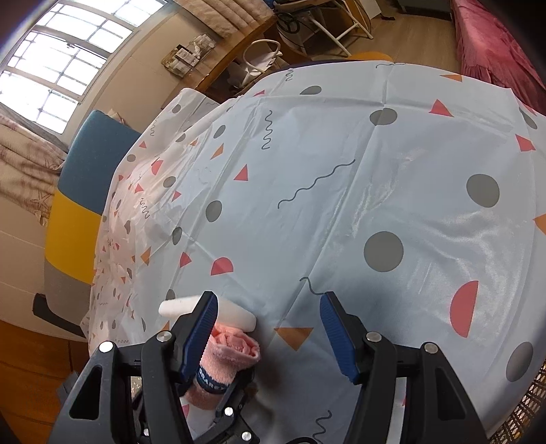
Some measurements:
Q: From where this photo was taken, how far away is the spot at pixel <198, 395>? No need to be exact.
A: Its depth is about 0.15 m.
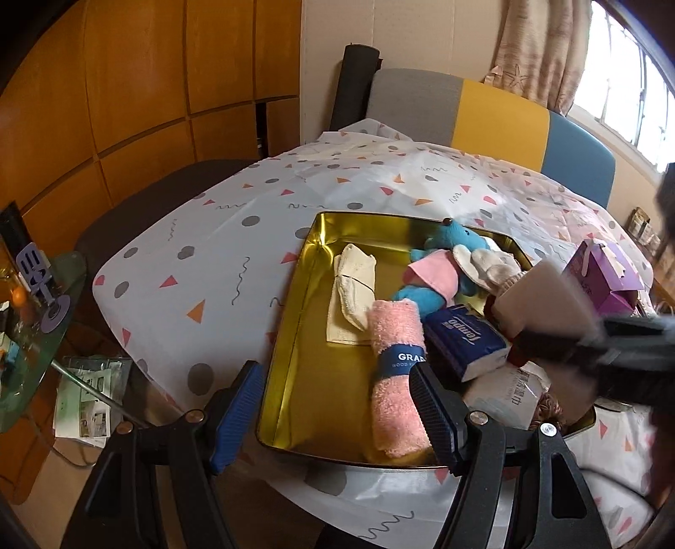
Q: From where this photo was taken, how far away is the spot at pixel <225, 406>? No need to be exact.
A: Its depth is about 0.08 m.
